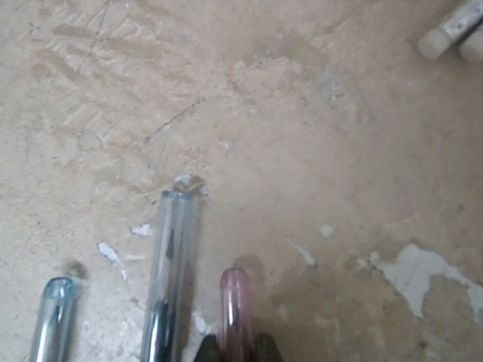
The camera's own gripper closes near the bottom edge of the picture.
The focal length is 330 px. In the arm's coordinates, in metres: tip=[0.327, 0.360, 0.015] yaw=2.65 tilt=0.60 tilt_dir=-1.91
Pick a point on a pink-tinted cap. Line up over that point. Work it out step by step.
Pink-tinted cap: pixel (233, 296)
Where the gripper would land: (237, 355)
Gap right in the picture ≈ -0.001 m
Gap up in the picture ≈ 0.015 m
Picture right, in the arm's axes = (cos(yaw), sin(yaw)) = (cos(2.65), sin(2.65)) = (-0.882, 0.472)
Picture up, in the arm's axes = (-sin(yaw), cos(yaw)) = (-0.472, -0.882)
Move = gap right · picture right + gap up · picture up = -0.001 · (-0.882, 0.472) + 0.015 · (-0.472, -0.882) = (-0.006, -0.014) m
New position = tip + move = (0.327, 0.360) + (-0.006, -0.014) = (0.321, 0.346) m
Distance to move = √((-0.006)² + (-0.014)²) = 0.015 m
Lined up before the move (within 0.02 m)? 0.015 < 0.02, so yes
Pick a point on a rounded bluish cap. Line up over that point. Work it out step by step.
Rounded bluish cap: pixel (53, 322)
Where the gripper would land: (237, 355)
Gap right in the picture ≈ -0.056 m
Gap up in the picture ≈ 0.006 m
Picture right, in the arm's axes = (cos(yaw), sin(yaw)) = (cos(2.65), sin(2.65)) = (-0.882, 0.472)
Picture up, in the arm's axes = (-sin(yaw), cos(yaw)) = (-0.472, -0.882)
Move = gap right · picture right + gap up · picture up = -0.056 · (-0.882, 0.472) + 0.006 · (-0.472, -0.882) = (0.047, -0.032) m
New position = tip + move = (0.327, 0.360) + (0.047, -0.032) = (0.374, 0.328) m
Distance to move = √(0.047² + (-0.032)²) = 0.057 m
Lined up before the move (within 0.02 m)? 0.057 ≥ 0.02, so no
